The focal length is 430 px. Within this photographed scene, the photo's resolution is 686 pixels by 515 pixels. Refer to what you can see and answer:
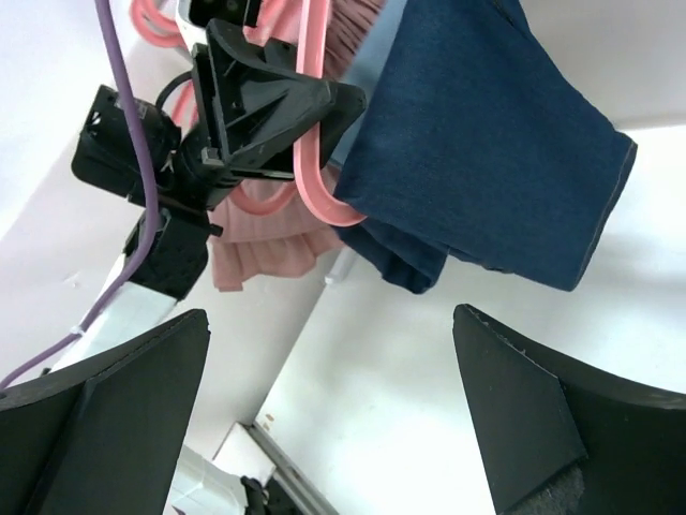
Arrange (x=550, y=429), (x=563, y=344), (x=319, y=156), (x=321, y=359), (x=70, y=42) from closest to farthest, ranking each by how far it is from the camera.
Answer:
(x=550, y=429) → (x=319, y=156) → (x=563, y=344) → (x=70, y=42) → (x=321, y=359)

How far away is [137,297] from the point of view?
0.365m

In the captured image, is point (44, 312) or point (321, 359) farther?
point (321, 359)

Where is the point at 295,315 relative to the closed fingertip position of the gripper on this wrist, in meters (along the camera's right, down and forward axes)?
(-0.107, 0.105, 0.808)

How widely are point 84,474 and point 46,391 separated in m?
0.017

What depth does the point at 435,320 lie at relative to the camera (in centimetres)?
69.8

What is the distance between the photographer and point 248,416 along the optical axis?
0.939m

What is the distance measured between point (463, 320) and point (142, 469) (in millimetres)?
99

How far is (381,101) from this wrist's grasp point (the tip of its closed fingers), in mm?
149

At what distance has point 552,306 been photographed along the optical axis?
57.1 centimetres

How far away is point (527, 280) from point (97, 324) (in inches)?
21.43

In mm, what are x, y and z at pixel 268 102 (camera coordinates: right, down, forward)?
(-45, -93, 248)

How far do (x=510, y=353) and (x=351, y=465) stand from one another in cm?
65.2

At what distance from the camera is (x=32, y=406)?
0.223ft

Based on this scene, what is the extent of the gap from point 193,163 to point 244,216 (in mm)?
170

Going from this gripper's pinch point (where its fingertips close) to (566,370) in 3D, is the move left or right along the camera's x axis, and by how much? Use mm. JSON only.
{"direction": "right", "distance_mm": 50}

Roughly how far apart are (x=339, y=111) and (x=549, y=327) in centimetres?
45.8

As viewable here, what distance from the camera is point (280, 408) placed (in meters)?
0.862

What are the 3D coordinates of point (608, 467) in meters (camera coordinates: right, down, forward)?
(0.039, 0.031, 0.062)

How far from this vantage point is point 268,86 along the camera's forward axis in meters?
0.253

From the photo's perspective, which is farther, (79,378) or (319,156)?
(319,156)

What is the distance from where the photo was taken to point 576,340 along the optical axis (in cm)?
52.9

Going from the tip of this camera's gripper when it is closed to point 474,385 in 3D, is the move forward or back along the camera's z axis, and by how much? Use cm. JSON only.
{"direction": "back", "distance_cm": 2.4}

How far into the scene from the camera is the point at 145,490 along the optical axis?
0.101m

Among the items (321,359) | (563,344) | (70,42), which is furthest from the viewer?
(321,359)

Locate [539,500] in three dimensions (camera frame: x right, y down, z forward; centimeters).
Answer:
(3.9, 4.8, 8.4)
